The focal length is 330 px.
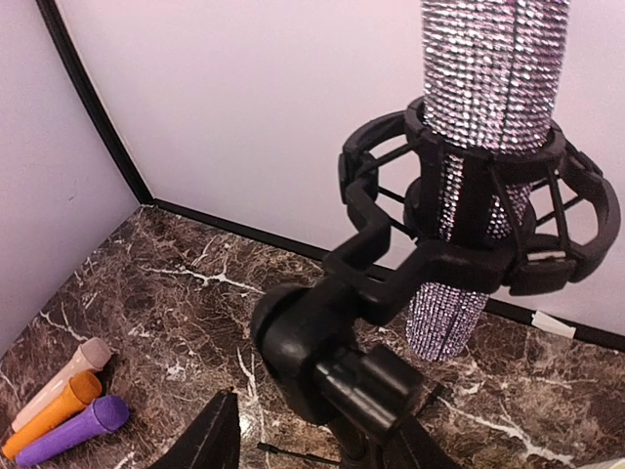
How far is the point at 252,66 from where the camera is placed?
347 millimetres

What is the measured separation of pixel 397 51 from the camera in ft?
0.829

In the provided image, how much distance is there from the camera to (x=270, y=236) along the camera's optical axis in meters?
0.553

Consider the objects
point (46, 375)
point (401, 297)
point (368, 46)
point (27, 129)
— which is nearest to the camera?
point (401, 297)

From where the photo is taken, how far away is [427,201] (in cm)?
9.5

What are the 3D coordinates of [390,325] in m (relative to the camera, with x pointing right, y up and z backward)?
(0.104, -0.109, -0.384)

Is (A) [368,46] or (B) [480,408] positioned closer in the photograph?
(A) [368,46]

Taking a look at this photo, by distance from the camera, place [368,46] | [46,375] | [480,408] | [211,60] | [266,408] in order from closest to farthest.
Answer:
[368,46]
[480,408]
[266,408]
[211,60]
[46,375]

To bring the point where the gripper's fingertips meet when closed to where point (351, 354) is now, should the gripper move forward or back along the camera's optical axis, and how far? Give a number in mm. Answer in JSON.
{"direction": "back", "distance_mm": 37}

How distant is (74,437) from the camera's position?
309 mm

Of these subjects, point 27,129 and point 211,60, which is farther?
point 27,129

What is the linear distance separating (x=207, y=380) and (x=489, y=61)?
42.0cm

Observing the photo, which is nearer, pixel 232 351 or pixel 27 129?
pixel 232 351

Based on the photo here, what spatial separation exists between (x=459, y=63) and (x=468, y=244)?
2.01 inches

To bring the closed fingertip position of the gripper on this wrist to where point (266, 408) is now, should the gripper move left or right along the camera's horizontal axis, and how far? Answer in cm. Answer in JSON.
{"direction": "left", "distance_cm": 4.2}

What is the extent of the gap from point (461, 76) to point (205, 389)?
1.348 ft

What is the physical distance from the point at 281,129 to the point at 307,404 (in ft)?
1.207

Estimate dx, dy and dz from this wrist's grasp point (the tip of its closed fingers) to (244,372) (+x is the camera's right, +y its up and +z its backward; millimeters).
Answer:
(-72, -115, -286)

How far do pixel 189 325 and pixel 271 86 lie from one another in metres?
0.337

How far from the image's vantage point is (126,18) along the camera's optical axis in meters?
0.383

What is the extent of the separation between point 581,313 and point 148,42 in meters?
0.690

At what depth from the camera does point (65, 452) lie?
0.318 metres

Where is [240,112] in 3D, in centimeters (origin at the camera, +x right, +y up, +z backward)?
(-8.1, 15.8, -40.9)

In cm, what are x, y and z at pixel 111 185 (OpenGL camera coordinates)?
(-45.3, 11.8, -69.8)

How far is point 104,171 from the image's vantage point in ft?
2.210

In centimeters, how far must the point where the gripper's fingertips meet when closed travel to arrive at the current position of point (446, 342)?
7.9

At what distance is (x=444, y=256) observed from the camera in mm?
73
